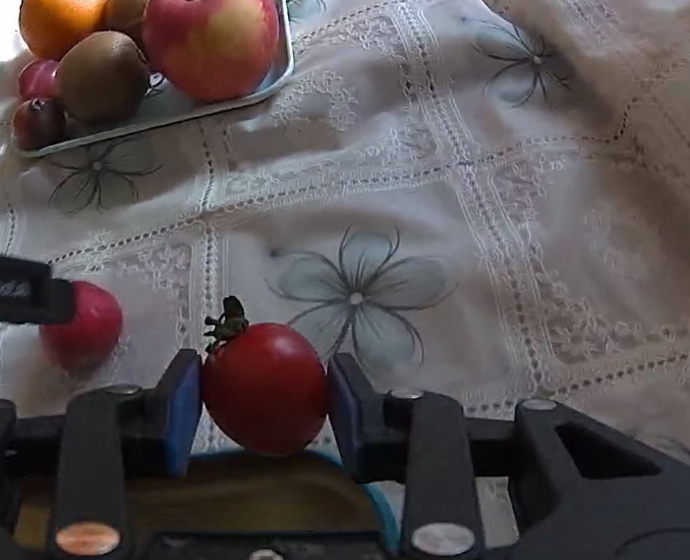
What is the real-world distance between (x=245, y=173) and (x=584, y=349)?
194 mm

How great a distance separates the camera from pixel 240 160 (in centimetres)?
32.5

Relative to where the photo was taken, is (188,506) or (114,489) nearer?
(114,489)

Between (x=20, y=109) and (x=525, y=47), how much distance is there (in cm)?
30.1

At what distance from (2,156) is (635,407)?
0.377 meters

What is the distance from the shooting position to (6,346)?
279 mm

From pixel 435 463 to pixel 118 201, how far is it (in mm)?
297

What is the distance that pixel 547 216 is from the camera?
0.268 meters

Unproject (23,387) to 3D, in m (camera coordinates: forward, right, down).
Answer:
(0.265, -0.155, 0.056)

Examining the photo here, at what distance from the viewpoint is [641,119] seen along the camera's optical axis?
0.890ft

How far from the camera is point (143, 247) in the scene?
0.300 m

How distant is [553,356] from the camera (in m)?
0.237

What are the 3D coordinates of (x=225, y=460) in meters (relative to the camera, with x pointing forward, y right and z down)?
(0.211, -0.042, 0.066)

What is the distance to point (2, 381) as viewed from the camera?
0.268m

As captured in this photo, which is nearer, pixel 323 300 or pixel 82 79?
pixel 323 300

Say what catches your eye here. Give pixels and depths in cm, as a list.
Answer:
- tomato (265, 388): 13.0 cm

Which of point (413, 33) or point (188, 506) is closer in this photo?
point (188, 506)

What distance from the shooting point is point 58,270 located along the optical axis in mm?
301
